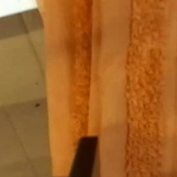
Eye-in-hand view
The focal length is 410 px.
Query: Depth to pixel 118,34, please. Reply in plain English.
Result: In camera coordinates, pixel 118,34 has a depth of 18 centimetres.
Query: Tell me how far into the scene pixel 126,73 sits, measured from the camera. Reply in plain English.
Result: Seen from the camera, pixel 126,73 lies at a depth of 18 centimetres.
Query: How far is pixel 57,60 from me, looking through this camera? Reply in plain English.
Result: Pixel 57,60 is at a depth of 20 centimetres.
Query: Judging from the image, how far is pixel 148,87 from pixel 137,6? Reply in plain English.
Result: The real-world distance between pixel 148,87 and pixel 137,6 is approximately 4 centimetres.
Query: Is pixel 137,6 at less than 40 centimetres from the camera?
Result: yes
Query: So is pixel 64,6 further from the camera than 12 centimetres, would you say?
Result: yes
